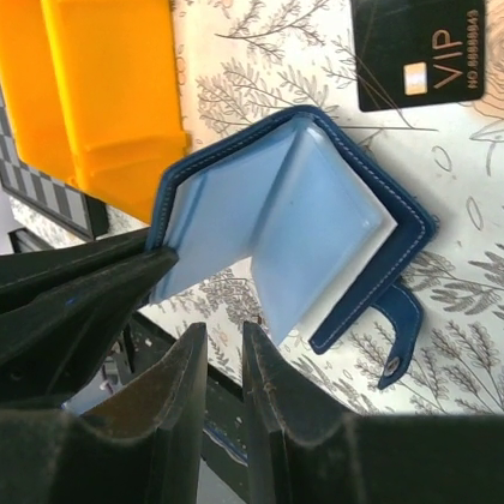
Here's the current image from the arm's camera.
Report the depth value at the card holder at (288,196). Roughly is fine.

21 cm

How much farther forward along the approach axis is the VIP credit card at (421,30) than the fingertips? Roughly is fine.

10 cm

Left/right offset of the card holder at (288,196) with respect to the end effector? Roughly is fine.

3 cm right

Is the yellow bin at (82,46) at a distance of less than 26 cm from the tips of the gripper fingers? Return a boolean.

true

Should the hand be moved left or right to match up with the VIP credit card at (421,30)?

right

